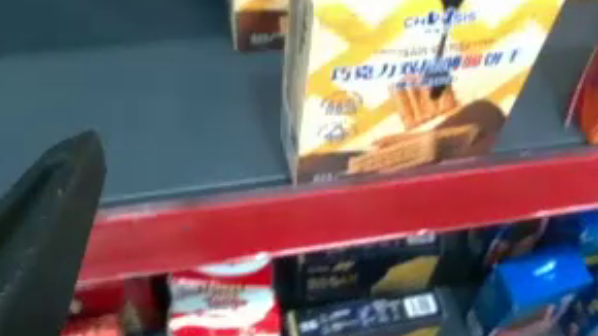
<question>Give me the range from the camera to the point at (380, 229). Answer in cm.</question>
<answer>37.9 cm</answer>
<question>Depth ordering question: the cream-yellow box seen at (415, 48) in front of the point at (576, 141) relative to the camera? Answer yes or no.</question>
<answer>Yes</answer>
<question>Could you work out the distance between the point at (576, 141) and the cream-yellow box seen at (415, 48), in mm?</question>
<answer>156 mm</answer>
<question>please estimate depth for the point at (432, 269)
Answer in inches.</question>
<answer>28.0 in</answer>
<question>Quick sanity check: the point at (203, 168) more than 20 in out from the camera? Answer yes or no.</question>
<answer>No</answer>
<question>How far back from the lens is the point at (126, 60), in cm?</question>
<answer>40.3 cm</answer>
